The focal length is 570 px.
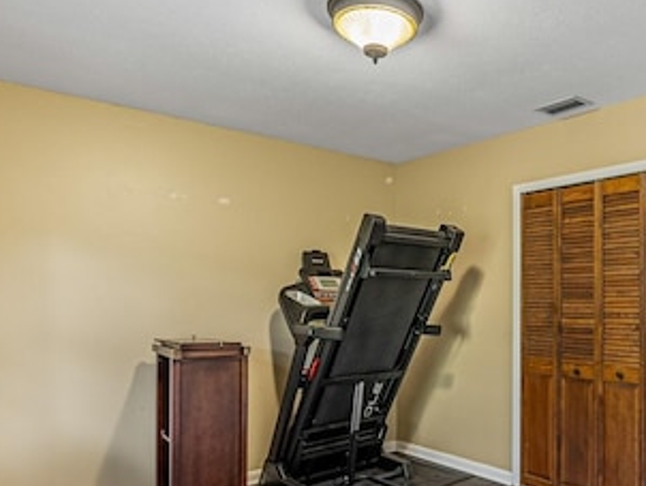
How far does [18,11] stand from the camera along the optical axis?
305 cm

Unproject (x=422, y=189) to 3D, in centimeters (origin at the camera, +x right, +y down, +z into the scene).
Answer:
(93, -45, 512)

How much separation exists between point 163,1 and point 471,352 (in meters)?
3.09

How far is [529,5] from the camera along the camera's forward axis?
99.3 inches

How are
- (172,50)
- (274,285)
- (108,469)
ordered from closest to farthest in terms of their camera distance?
1. (172,50)
2. (108,469)
3. (274,285)

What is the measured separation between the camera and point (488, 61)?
10.1 ft

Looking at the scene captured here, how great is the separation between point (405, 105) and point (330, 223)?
1.46 meters

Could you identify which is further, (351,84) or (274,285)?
(274,285)

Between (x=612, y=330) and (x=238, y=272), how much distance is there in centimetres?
276

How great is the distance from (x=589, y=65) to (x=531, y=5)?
0.72 m

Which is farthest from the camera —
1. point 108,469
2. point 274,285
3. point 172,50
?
point 274,285

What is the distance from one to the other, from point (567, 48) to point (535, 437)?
101 inches

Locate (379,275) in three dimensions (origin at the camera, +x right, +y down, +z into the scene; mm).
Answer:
(371, 209, 3475)

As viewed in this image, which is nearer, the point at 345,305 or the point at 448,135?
the point at 345,305

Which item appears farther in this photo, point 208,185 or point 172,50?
point 208,185

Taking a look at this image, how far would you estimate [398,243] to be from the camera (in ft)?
11.5

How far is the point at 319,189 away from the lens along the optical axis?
198 inches

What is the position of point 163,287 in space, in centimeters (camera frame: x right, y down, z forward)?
(-103, 35, 429)

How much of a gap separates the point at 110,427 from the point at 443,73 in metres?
3.05

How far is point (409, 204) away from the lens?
207 inches

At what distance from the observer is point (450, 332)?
4.68m

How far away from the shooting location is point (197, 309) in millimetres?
4408

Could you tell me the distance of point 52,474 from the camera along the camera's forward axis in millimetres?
3762
